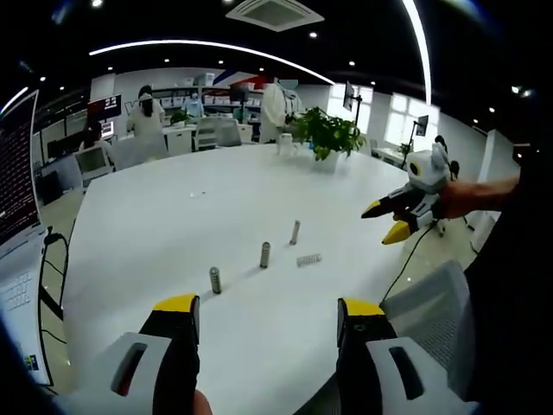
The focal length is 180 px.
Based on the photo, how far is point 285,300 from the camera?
0.938 feet

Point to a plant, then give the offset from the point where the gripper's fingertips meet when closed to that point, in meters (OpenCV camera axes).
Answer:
(329,133), offset (0.276, -0.456, 0.678)

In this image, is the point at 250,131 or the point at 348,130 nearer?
the point at 348,130

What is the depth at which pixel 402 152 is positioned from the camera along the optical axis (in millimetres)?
3073

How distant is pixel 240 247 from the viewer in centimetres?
38.8

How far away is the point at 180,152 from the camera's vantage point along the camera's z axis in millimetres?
2572

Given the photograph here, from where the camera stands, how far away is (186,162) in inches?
34.39

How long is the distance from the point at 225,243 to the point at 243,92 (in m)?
4.251

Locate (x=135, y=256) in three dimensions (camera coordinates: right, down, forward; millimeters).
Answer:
(-298, 89, 311)

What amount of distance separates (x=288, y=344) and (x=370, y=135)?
5.873 metres

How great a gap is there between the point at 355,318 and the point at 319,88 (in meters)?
7.127

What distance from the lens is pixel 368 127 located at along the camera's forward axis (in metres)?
4.555

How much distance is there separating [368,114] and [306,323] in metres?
6.071

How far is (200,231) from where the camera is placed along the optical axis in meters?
0.416

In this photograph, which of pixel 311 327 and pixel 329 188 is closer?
pixel 311 327

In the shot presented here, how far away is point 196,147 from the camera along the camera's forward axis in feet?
8.830

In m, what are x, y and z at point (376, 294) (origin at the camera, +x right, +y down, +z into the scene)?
(0.209, 0.157, 0.299)

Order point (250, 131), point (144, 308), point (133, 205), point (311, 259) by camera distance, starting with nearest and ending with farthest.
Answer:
1. point (144, 308)
2. point (311, 259)
3. point (133, 205)
4. point (250, 131)
